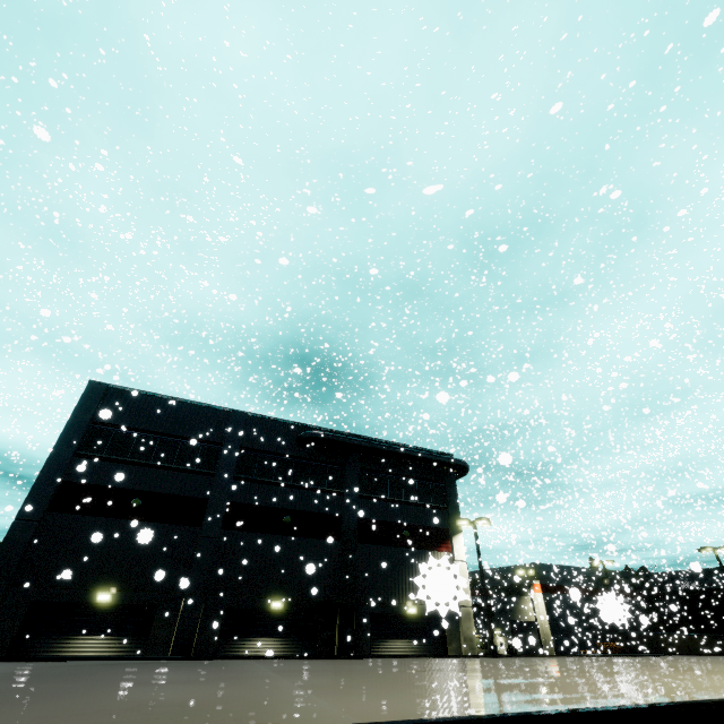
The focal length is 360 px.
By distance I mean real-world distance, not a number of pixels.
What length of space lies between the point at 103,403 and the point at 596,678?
24418 millimetres

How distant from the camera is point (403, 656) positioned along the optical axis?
3.71 meters

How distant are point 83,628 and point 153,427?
9.47 meters

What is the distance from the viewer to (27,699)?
1562 mm

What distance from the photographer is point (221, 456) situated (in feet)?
70.7

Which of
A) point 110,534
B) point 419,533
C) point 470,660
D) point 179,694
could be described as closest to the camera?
point 179,694

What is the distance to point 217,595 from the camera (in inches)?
708

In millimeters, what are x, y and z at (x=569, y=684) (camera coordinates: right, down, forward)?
(1362, 2119, 2375)

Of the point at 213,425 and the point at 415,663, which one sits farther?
the point at 213,425

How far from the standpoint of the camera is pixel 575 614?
155ft

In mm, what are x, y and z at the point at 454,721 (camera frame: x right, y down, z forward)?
(338, 1316, 1326)

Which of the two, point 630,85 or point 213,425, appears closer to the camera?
point 630,85

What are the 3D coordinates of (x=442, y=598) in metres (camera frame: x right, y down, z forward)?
(0.26, 0.77, 1.18)

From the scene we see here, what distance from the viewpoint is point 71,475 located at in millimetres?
18359

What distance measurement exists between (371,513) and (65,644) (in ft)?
51.9

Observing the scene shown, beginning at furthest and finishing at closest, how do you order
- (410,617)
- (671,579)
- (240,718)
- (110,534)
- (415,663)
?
(671,579)
(410,617)
(110,534)
(415,663)
(240,718)

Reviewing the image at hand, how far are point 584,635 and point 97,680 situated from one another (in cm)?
6297

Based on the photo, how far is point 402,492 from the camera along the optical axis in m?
25.5

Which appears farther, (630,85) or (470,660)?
(630,85)

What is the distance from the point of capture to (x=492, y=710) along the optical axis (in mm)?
1609

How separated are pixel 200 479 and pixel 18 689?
2098cm

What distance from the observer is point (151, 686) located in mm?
1932

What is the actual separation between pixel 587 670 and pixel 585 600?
61.6 m
